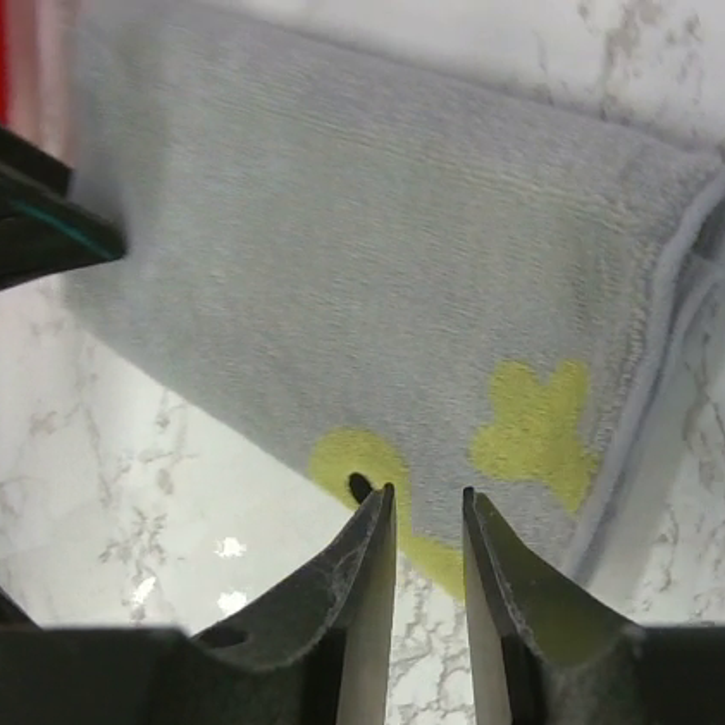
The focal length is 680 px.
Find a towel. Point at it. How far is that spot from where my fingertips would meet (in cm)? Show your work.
Where the fingertips would meet: at (427, 509), depth ≈ 14.9 cm
Towel: at (417, 276), depth ≈ 19.9 cm
Forward = object depth - fingertip depth = 19.9 - 14.9 = 5.0 cm
Right of the fingertips ≈ -0.4 cm
Down from the fingertips ≈ -6.2 cm
Distance = √(forward² + right² + down²) = √(5.0² + (-0.4)² + (-6.2)²) = 8.0 cm
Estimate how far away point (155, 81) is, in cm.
25.4
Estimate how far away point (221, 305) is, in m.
0.249
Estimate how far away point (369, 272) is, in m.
0.210
